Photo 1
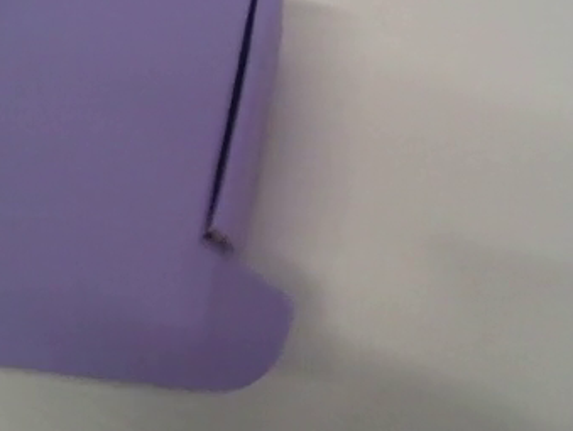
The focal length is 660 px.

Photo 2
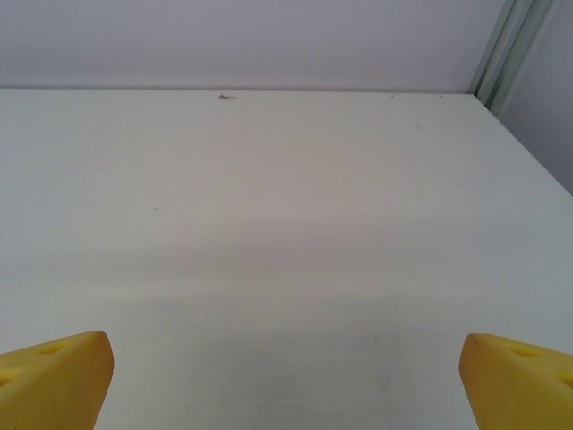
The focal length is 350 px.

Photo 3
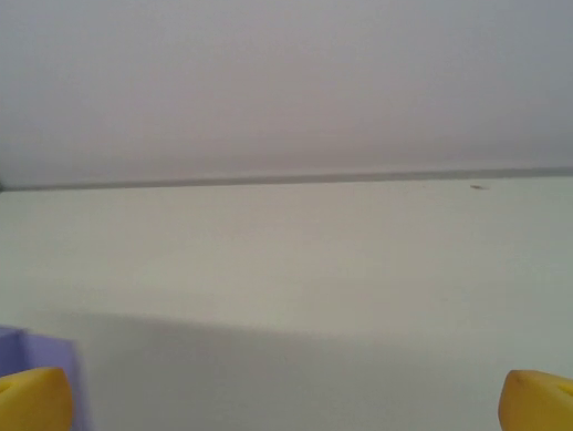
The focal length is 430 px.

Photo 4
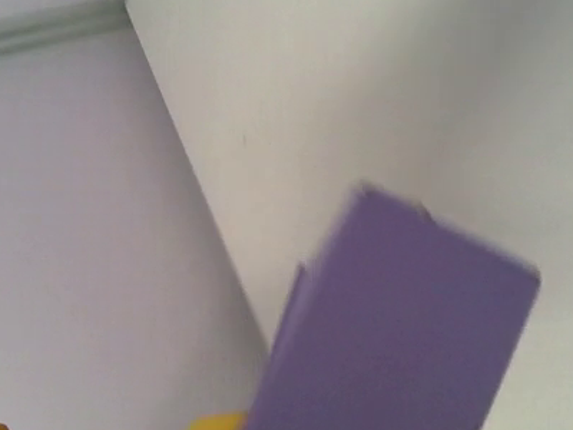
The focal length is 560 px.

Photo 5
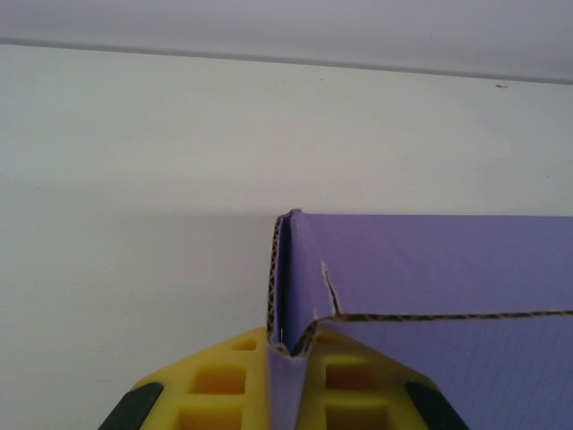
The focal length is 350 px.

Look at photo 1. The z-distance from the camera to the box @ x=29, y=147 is 7.2 in.
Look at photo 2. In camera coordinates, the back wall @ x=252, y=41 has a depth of 16.2 in.
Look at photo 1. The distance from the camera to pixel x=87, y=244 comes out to 6.7 in.
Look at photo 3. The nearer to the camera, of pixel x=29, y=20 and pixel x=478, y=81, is pixel x=478, y=81.
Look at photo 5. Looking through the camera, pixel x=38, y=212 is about 10.1 in away.
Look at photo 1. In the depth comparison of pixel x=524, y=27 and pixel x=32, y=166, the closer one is pixel x=32, y=166.
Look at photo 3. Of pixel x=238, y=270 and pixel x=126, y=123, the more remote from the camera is pixel x=126, y=123.
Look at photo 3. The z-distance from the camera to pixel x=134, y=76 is 24.2 in.
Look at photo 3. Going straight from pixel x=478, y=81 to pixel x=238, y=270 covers 13.9 in.
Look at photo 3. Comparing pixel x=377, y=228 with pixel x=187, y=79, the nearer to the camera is pixel x=377, y=228.
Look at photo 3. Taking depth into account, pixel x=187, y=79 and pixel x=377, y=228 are 13.2 in apart.
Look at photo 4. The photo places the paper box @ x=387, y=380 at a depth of 4.3 in.
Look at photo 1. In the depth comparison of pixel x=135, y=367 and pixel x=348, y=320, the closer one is pixel x=135, y=367.
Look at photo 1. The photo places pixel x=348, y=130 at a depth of 9.0 in.
